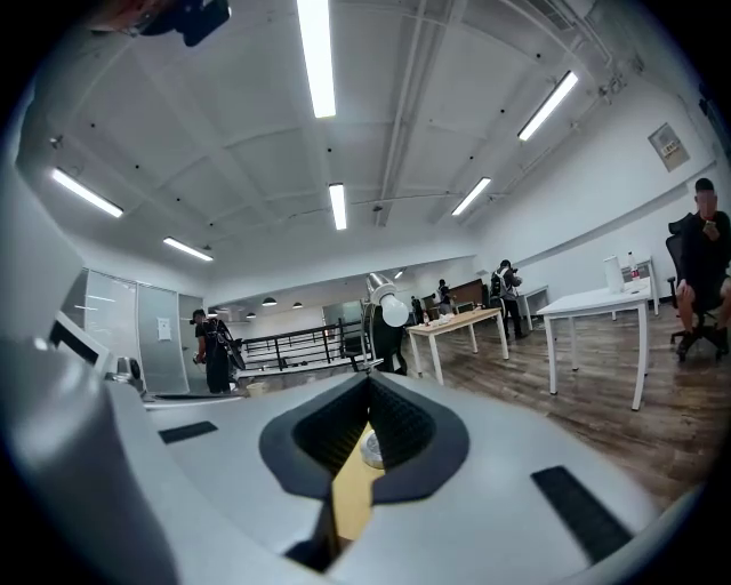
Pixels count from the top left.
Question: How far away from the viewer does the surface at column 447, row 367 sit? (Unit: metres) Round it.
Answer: about 2.4 m

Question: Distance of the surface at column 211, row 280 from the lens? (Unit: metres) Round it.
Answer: about 4.1 m

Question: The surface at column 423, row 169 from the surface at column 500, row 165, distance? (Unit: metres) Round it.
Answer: about 1.7 m

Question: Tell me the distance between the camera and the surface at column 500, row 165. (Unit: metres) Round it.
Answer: about 2.5 m

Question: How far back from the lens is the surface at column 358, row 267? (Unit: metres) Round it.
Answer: about 4.4 m

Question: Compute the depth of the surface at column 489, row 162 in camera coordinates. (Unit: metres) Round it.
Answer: about 2.5 m

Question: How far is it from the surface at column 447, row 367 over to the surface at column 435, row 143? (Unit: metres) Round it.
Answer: about 3.6 m

